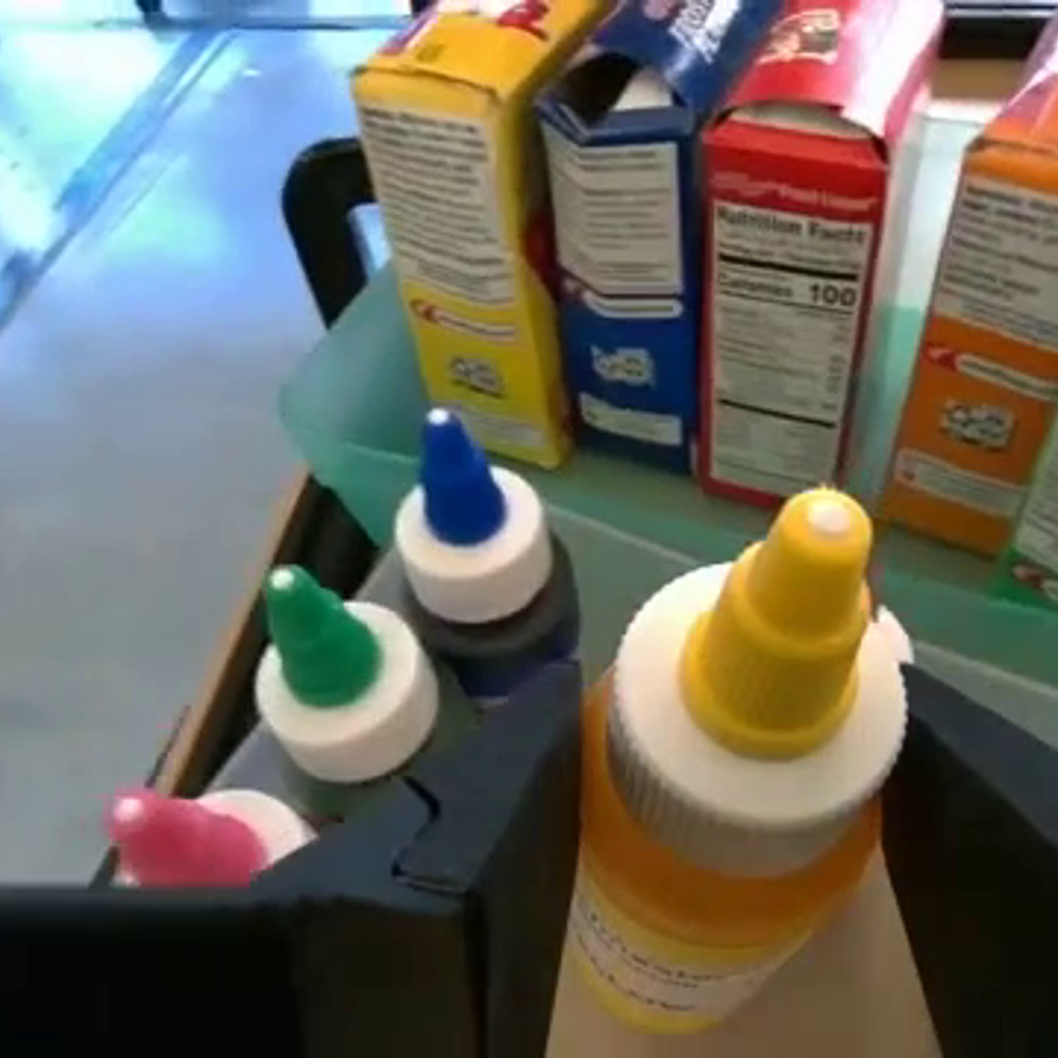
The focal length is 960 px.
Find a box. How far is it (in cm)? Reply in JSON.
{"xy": [806, 133], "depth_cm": 20.0}
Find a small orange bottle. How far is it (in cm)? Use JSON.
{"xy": [747, 706], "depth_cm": 7.8}
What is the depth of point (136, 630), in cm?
130.3
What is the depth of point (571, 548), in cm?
21.1
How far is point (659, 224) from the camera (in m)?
0.224
